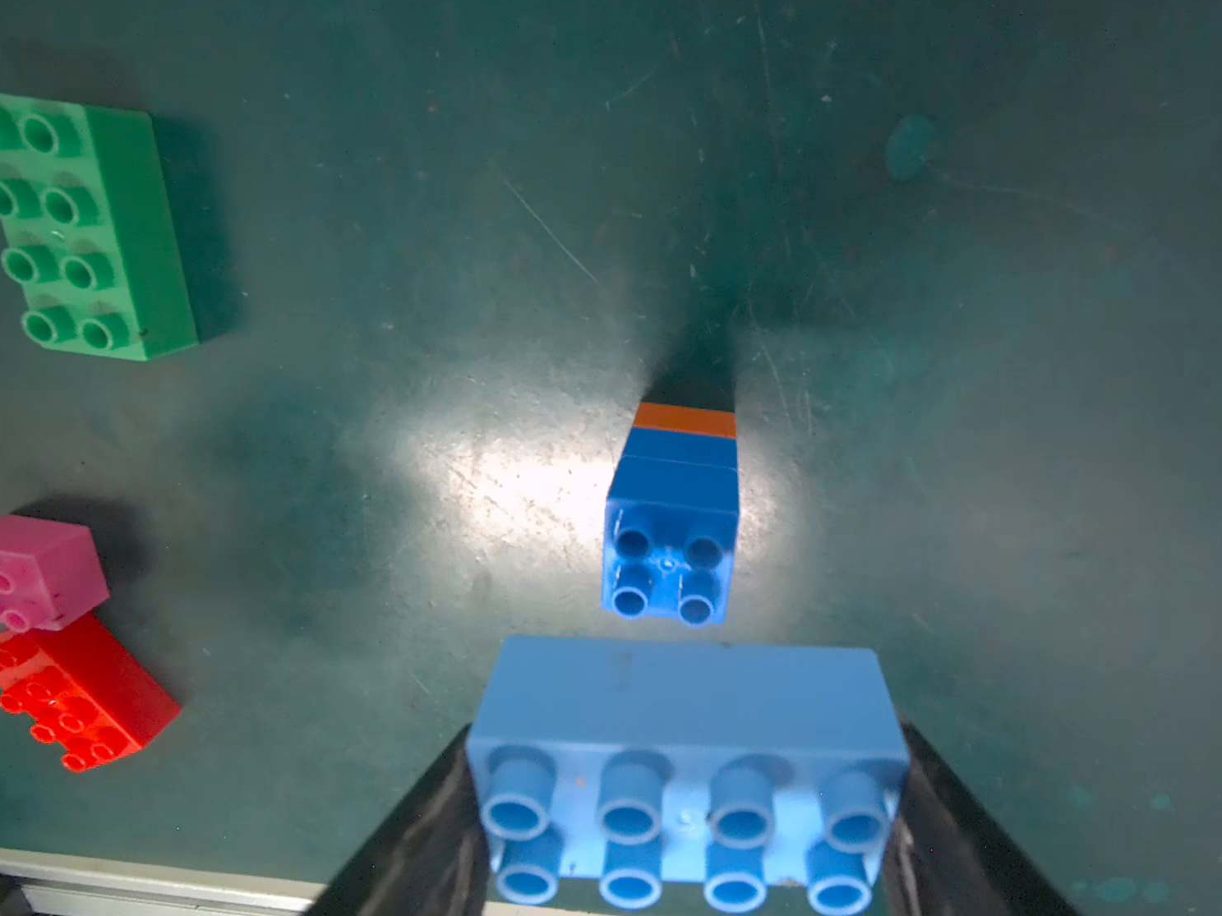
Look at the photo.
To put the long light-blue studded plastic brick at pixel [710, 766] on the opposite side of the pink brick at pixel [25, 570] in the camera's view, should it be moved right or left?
left
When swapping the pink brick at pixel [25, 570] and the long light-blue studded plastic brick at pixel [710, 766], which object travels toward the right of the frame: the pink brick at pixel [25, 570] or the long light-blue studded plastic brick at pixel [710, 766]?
the pink brick
